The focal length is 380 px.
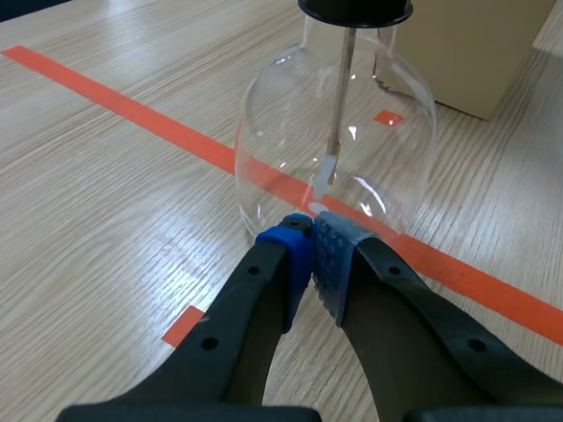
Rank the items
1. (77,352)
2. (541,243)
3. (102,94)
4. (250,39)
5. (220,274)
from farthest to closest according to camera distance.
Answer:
(250,39) > (102,94) > (541,243) > (220,274) > (77,352)

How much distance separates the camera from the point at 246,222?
0.632 feet

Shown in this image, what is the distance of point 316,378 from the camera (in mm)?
157

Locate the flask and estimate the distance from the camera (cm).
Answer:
(338,150), 15.1 cm

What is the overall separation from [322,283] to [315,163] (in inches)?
2.10

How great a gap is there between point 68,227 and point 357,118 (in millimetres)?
166

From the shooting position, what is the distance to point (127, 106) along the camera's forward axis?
287 millimetres

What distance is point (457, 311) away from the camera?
0.076 metres

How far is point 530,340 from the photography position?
0.562ft

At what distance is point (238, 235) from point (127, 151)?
0.346 feet

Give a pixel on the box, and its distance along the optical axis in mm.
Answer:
(483, 35), 260 mm

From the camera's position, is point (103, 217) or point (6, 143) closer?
point (103, 217)

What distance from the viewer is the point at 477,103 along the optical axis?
0.947 feet

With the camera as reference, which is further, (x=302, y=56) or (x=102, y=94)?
(x=102, y=94)

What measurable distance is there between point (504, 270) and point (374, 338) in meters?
0.141

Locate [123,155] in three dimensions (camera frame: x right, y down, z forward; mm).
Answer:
(-104, -37, 249)

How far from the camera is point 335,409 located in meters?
0.149

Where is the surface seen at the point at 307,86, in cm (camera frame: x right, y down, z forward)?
(1.0, -4.7, 14.2)

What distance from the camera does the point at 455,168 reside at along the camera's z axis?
0.252 metres
